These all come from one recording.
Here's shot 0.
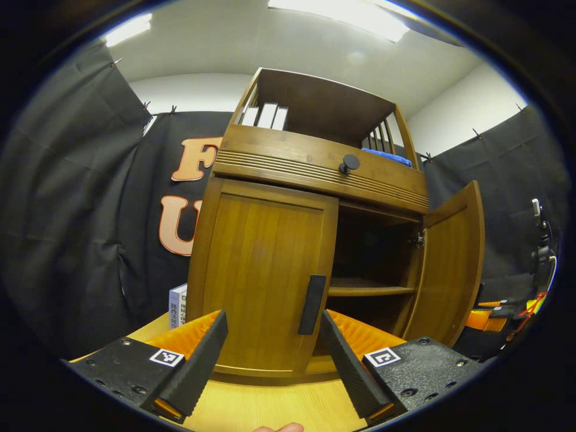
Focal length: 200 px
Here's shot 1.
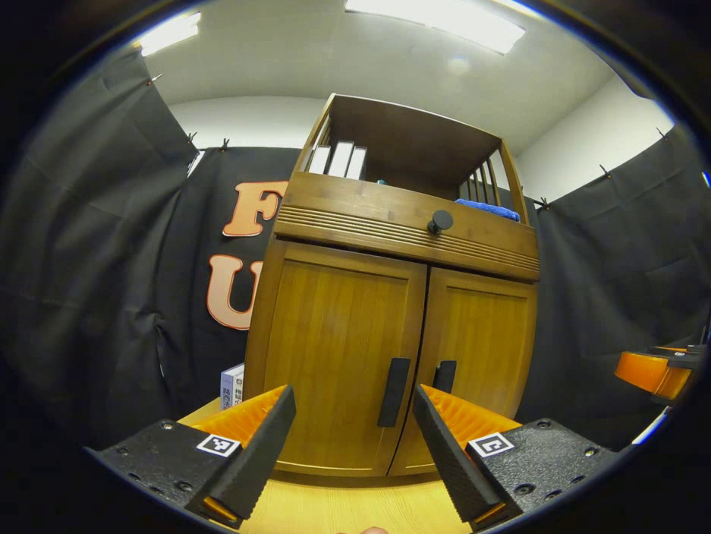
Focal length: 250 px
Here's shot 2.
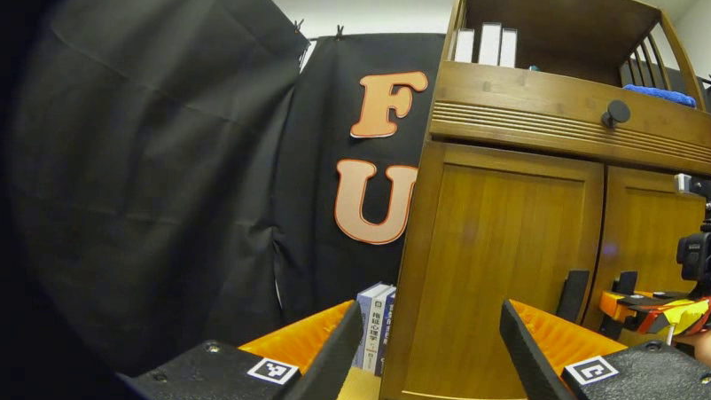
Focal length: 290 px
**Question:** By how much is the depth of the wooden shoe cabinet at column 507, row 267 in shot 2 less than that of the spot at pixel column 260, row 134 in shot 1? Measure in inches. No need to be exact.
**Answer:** 48 inches

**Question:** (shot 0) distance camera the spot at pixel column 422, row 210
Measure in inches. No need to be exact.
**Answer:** 16 inches

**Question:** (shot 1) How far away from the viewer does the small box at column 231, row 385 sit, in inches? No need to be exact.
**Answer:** 19 inches

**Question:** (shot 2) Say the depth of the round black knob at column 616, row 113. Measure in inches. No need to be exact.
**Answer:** 10 inches

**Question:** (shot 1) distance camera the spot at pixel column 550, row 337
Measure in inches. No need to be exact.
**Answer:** 32 inches

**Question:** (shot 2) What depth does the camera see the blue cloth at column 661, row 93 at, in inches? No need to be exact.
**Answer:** 9 inches

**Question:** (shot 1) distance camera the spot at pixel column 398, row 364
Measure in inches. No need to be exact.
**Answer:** 13 inches

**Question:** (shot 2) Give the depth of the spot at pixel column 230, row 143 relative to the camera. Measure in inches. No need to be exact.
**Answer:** 33 inches

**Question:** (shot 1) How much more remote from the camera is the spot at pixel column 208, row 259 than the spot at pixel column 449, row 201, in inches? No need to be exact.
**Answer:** 17 inches

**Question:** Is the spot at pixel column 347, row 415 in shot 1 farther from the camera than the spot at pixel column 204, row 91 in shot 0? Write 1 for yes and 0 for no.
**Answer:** 0

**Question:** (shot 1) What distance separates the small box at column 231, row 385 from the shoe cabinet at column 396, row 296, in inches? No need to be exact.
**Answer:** 19 inches

